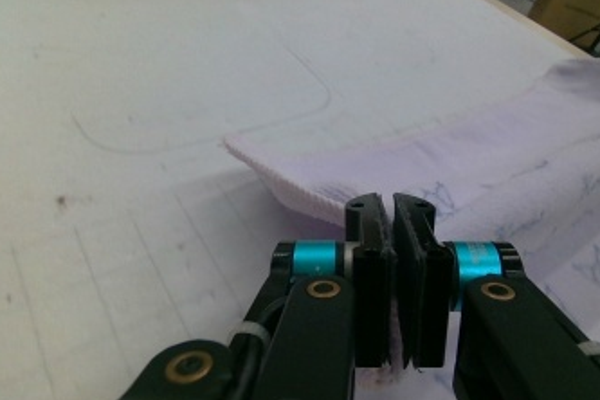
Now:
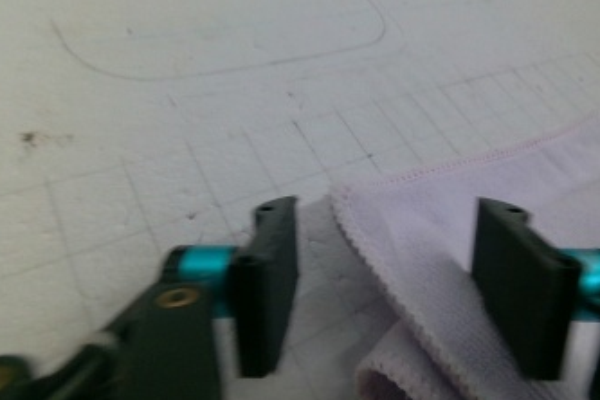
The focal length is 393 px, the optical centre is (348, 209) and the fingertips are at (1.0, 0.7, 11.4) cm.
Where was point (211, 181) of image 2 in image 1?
[195, 221]
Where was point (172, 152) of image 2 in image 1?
[165, 203]
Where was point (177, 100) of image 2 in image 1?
[167, 165]
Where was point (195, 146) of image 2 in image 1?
[182, 198]
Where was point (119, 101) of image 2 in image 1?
[125, 170]
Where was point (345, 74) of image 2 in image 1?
[297, 136]
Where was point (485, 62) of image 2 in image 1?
[413, 115]
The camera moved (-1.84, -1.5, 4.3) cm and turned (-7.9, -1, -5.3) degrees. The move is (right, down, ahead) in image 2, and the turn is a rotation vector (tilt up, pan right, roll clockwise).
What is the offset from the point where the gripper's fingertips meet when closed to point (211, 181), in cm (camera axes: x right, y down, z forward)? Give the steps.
Match in image 1: (195, 221)
Lens distortion: small
With the camera's turn undone = (195, 221) rotated by (7.9, 1, 5.3) degrees = (204, 153)
Shift in y = 153 − 181 = -28 px
Pixels from centre = 153 − 209 = -56 px
Depth = (focal length × move down − pixels from centre × move ahead) / shift = (393 × (-1.5) − (-56) × 4.3) / (-28) = (-589.5 − (-240.8)) / (-28) = -348.7 / (-28) = 12.5 cm
Right of the camera = (x − centre x) × depth / focal length = (211 − 348) × 12.5 / 393 = -4.4 cm
Down from the camera = (y − centre y) × depth / focal length = (181 − 209) × 12.5 / 393 = -0.9 cm
Offset = (right, down, depth) − fingertips = (-4.4, -0.9, 12.5) − (1.0, 0.7, 11.4) = (-5.4, -1.6, 1.1) cm
Would closing now pinch that exact spot? no
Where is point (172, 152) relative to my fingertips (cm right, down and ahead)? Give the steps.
Match in image 1: (165, 203)
Lens distortion: small
With the camera's turn undone = (165, 203) rotated by (7.9, 1, 5.3) degrees = (175, 132)
Shift in y = 132 − 152 = -20 px
Pixels from centre = 132 − 209 = -77 px
Depth = (focal length × move down − pixels from centre × move ahead) / shift = (393 × (-1.5) − (-77) × 4.3) / (-20) = (-589.5 − (-331.1)) / (-20) = -258.4 / (-20) = 12.9 cm
Right of the camera = (x − centre x) × depth / focal length = (172 − 348) × 12.9 / 393 = -5.8 cm
Down from the camera = (y − centre y) × depth / focal length = (152 − 209) × 12.9 / 393 = -1.9 cm
Offset = (right, down, depth) − fingertips = (-5.8, -1.9, 12.9) − (1.0, 0.7, 11.4) = (-6.8, -2.6, 1.5) cm
Would closing now pinch that exact spot? no
